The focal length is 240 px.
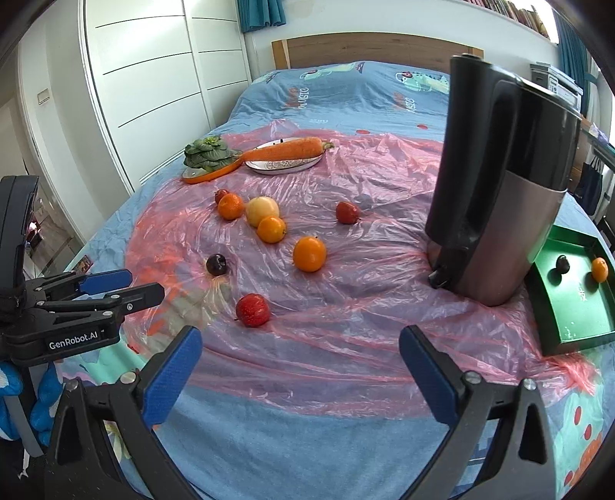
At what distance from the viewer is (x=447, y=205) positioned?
140 mm

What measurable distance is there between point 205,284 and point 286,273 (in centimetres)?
10.7

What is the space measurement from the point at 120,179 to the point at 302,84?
3.366 ft

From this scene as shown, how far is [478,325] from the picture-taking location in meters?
0.183

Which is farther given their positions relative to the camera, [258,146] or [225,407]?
[258,146]

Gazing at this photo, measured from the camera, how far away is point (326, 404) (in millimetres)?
170

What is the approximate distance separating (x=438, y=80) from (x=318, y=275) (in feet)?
4.535

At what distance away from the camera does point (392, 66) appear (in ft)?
3.059

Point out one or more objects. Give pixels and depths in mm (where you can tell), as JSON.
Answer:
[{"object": "green rectangular tray", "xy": [569, 312]}, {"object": "black handle", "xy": [496, 185], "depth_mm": 135}]

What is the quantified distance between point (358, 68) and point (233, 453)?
56.59 inches

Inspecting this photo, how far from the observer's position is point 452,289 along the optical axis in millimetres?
225

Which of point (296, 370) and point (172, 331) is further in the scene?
point (172, 331)

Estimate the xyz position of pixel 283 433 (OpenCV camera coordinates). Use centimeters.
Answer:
(-1.4, 14.3, 15.4)

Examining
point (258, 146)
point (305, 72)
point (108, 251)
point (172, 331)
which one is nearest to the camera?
point (172, 331)

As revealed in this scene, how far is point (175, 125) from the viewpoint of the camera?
1.036 m

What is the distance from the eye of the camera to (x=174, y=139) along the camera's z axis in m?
1.059

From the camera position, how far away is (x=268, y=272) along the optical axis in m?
0.287

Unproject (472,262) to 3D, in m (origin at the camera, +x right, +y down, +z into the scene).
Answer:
(0.175, 0.004, 0.195)
